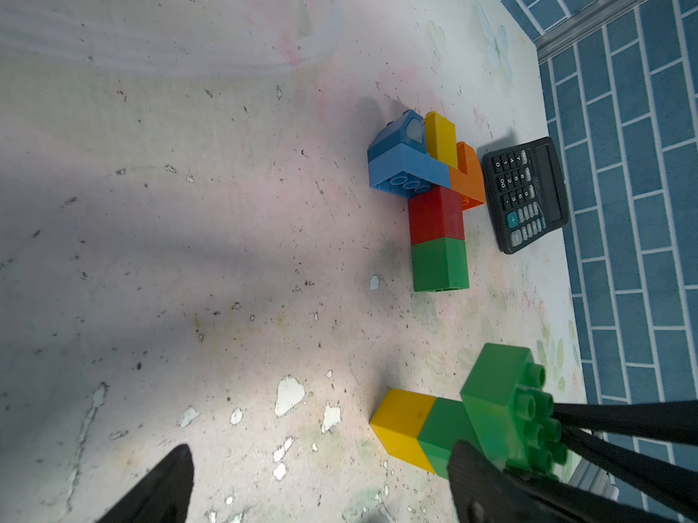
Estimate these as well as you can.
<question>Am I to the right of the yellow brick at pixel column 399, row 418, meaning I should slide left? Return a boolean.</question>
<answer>False</answer>
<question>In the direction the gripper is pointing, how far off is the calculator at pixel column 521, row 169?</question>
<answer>33.2 centimetres</answer>
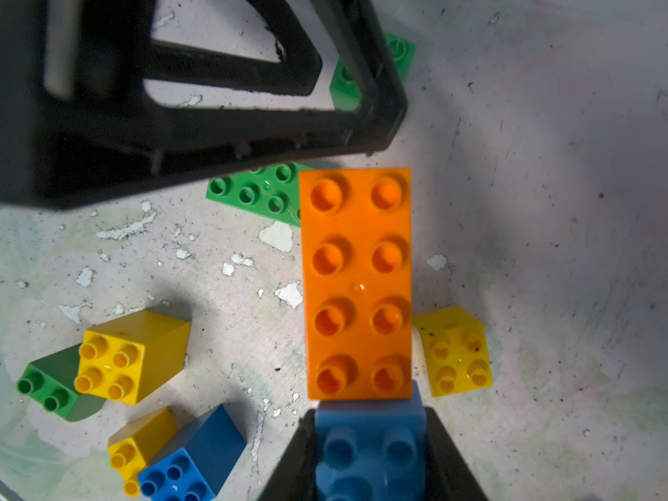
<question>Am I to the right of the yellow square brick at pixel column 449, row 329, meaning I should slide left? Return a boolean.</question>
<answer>False</answer>
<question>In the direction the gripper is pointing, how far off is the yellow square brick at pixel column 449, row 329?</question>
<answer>5.2 centimetres</answer>
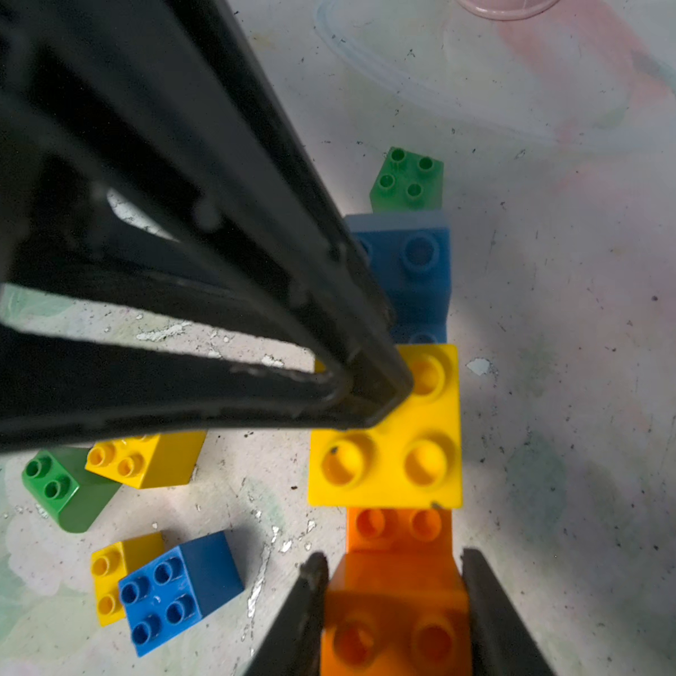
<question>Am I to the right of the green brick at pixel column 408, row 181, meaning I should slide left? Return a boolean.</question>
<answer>False</answer>
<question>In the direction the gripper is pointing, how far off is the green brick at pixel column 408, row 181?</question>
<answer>16.5 centimetres</answer>
